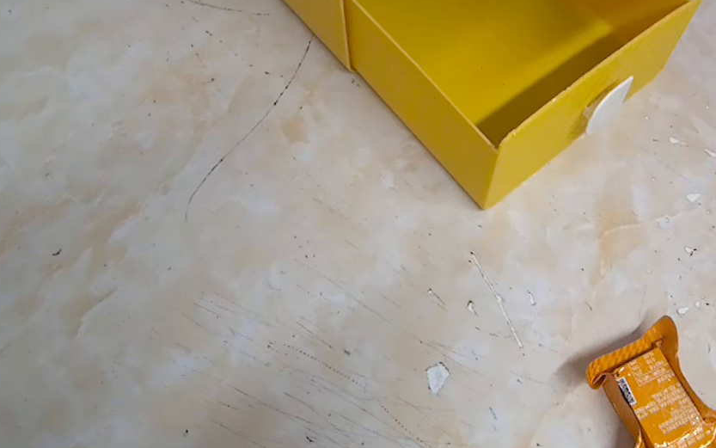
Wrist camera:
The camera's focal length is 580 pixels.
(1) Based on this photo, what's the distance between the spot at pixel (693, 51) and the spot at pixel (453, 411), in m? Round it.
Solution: 0.31m.
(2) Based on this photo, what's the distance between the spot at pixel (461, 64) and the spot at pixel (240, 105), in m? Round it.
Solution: 0.14m.
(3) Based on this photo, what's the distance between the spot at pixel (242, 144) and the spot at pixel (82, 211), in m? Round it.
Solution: 0.09m.
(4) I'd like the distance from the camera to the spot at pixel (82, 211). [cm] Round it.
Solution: 35cm.
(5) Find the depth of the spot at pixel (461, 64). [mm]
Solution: 386mm.
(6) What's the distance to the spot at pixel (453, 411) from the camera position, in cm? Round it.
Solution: 28cm.
